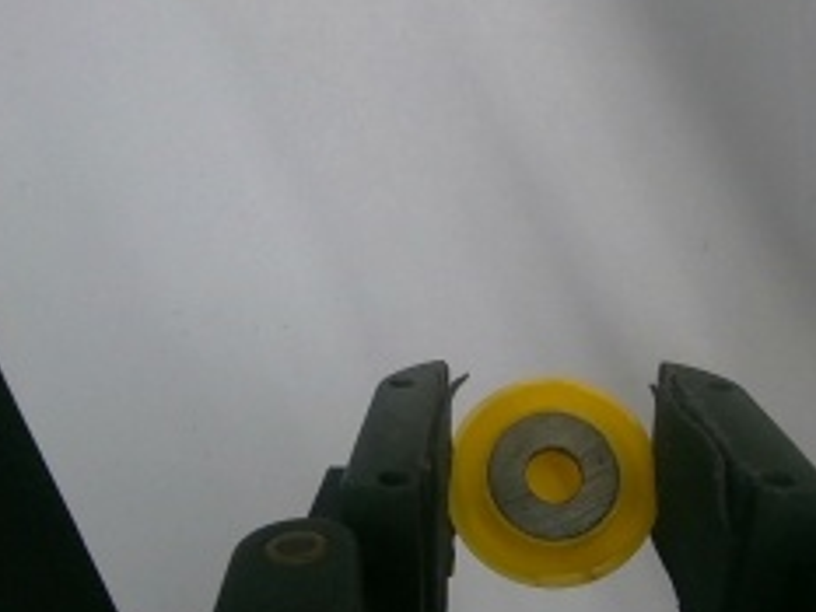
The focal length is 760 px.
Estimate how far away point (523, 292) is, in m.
0.20
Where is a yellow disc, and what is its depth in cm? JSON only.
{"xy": [548, 522], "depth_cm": 8.6}
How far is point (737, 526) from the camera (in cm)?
7.4
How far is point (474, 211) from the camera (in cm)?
20.1
